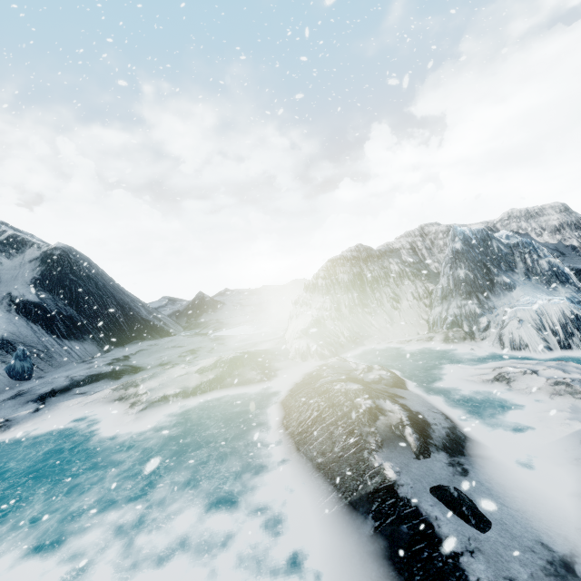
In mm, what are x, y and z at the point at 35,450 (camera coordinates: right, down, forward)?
(-8334, 5244, 9508)

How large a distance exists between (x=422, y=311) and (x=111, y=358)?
2000 cm

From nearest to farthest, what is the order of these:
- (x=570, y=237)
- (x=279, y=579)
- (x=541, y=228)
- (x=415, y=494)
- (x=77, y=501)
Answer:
(x=279, y=579) → (x=415, y=494) → (x=77, y=501) → (x=570, y=237) → (x=541, y=228)

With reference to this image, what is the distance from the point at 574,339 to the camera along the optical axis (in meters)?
9.52

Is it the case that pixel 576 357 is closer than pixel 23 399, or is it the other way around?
pixel 576 357

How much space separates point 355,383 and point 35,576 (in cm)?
701

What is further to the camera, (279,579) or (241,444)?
(241,444)

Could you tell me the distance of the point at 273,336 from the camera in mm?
20734

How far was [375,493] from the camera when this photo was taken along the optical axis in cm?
479

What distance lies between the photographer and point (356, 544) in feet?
13.7

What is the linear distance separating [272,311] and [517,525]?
28.4 metres

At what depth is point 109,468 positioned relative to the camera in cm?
760

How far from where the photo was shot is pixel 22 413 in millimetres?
12289

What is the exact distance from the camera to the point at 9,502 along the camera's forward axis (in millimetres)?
7027

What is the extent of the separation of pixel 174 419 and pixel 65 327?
1891 centimetres

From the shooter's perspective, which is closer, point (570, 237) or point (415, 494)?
point (415, 494)

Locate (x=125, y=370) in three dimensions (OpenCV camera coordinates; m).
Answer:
(-9.09, 4.43, 16.03)

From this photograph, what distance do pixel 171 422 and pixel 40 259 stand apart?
1046 inches

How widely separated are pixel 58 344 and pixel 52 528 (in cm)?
1923

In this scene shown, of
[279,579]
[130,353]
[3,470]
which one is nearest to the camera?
[279,579]

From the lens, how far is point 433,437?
5.83 m

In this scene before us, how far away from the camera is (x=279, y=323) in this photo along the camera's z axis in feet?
84.5

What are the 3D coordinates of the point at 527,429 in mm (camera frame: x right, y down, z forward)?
(4993, 2931, 6109)
